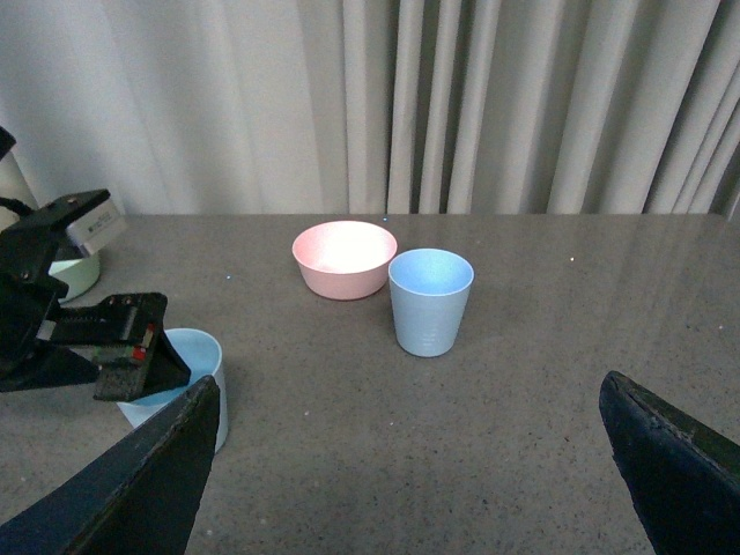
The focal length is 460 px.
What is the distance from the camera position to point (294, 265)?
1.948 ft

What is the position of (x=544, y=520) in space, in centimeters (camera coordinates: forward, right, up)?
(30.6, 11.6, -16.0)

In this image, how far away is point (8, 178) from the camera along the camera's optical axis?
71.9 centimetres

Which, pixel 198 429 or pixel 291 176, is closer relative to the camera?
pixel 198 429

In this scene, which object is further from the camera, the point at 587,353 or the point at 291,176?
the point at 291,176

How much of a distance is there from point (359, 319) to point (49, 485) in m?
0.295

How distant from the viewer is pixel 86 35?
1.922ft

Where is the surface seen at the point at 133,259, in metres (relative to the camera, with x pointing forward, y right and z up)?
(0.609, -0.315, 0.031)

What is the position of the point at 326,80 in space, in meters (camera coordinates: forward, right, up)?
(0.600, -0.057, 0.265)

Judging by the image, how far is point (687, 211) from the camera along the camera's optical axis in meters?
0.700

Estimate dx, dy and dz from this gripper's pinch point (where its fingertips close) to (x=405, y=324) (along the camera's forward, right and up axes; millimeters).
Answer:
(324, 24, -15)

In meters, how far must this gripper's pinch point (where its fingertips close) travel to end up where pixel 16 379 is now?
0.256

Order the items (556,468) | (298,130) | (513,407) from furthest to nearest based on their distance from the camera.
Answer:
(298,130) > (513,407) > (556,468)

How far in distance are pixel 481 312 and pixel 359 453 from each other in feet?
0.730

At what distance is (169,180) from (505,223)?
0.517 metres

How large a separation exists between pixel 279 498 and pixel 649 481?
0.287 metres

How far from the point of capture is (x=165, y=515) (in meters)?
0.078

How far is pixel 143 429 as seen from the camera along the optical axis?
0.262ft

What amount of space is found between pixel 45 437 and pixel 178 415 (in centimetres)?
37.5

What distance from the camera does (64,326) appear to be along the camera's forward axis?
0.871ft

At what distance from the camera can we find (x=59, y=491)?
0.066m

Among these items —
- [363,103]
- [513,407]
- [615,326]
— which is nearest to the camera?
[513,407]

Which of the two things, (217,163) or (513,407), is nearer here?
(513,407)

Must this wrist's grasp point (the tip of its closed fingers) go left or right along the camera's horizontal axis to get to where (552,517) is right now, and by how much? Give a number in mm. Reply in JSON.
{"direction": "right", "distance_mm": 115}

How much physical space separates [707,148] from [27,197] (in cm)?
102.7

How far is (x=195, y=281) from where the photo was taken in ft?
1.848

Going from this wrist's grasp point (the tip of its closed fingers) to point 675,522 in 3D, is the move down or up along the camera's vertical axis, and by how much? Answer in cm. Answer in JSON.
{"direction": "down", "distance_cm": 1.9}
